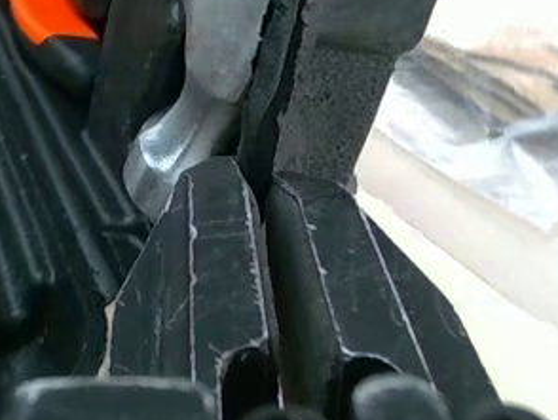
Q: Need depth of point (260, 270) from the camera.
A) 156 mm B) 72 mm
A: B
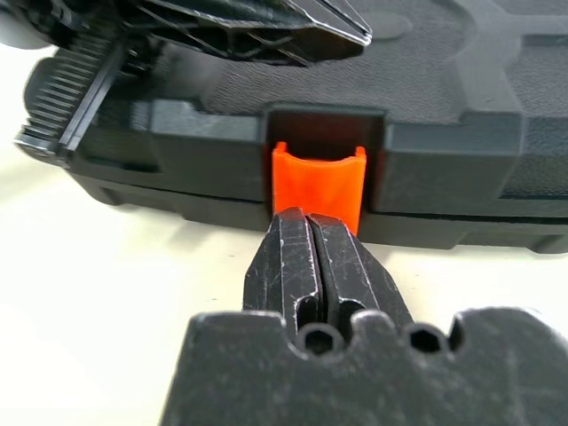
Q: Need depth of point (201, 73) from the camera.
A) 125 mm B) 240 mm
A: A
